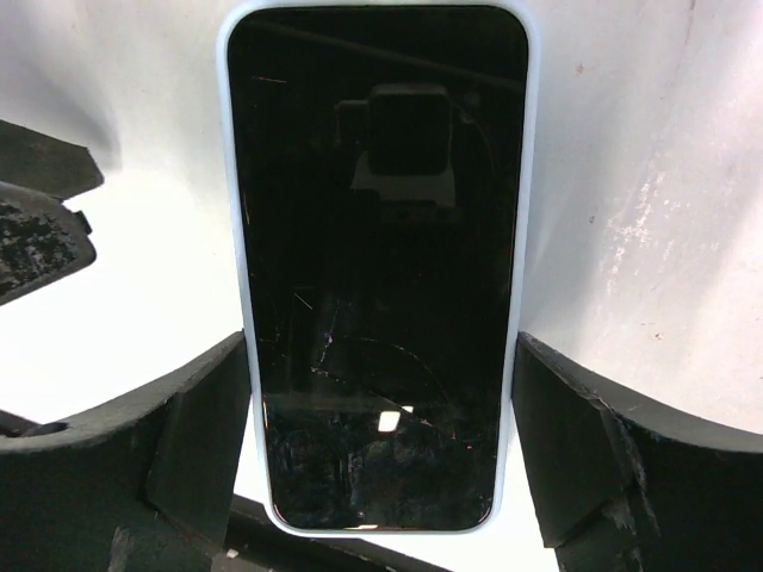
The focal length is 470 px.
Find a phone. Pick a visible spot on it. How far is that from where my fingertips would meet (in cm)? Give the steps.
Where the fingertips would meet: at (383, 342), depth ≈ 14.9 cm
Phone: at (379, 122), depth ≈ 11.5 cm
Forward = object depth - fingertip depth = 11.5 - 14.9 = -3.4 cm
Right of the fingertips ≈ -0.1 cm
Down from the fingertips ≈ -5.8 cm
Total distance = √(forward² + right² + down²) = √((-3.4)² + (-0.1)² + (-5.8)²) = 6.7 cm
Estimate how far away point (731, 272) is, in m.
0.126
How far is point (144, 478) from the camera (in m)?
0.080
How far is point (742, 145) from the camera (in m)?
0.115
